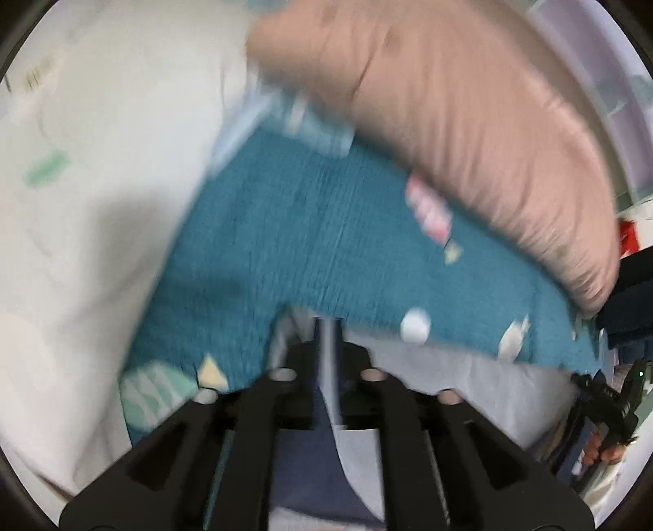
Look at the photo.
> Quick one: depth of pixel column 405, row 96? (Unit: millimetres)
160
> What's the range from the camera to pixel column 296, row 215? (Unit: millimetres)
248
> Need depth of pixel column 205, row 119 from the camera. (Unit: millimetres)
201
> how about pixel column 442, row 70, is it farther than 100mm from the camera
Yep
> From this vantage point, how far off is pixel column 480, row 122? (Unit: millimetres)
163
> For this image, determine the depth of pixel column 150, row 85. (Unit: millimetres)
137
